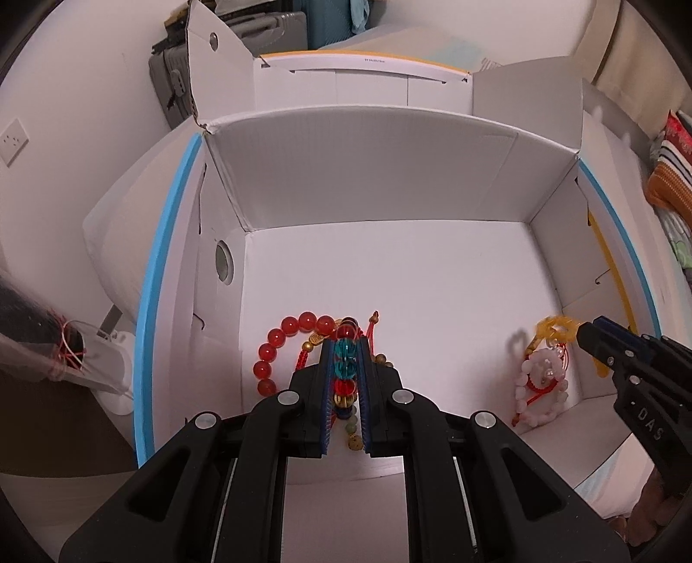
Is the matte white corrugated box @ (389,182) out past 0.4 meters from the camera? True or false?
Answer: false
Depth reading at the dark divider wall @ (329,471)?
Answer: I'd need a view that shows the dark divider wall, and this one doesn't.
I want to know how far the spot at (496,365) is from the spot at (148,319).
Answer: about 0.245 meters
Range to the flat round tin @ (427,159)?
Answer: The camera can't see the flat round tin from here.
